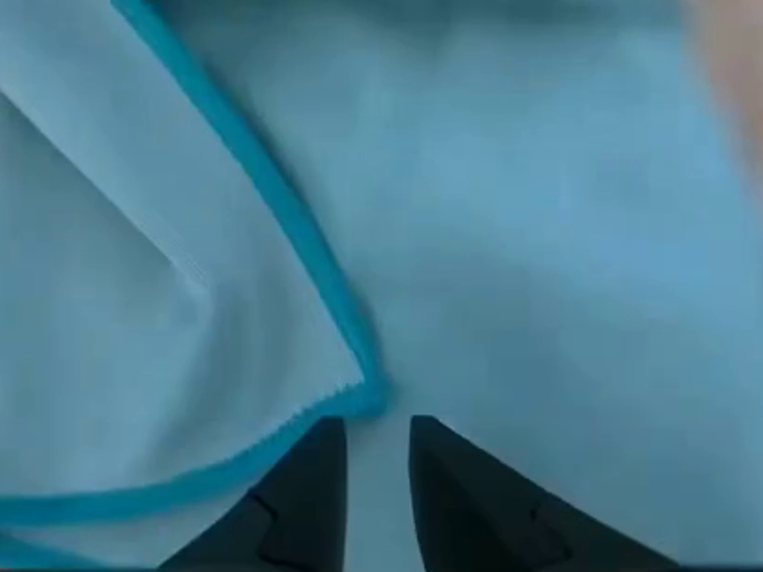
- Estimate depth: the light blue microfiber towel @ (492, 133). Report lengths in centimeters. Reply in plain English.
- Around 15.2 centimeters.
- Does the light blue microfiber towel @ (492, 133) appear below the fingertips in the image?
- No.
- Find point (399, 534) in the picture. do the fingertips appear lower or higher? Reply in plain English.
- The fingertips are higher in the picture.
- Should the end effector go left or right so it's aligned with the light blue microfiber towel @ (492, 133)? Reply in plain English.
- Right.
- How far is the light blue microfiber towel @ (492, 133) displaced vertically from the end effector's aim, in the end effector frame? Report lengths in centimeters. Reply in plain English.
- Should be 5.3 centimeters up.
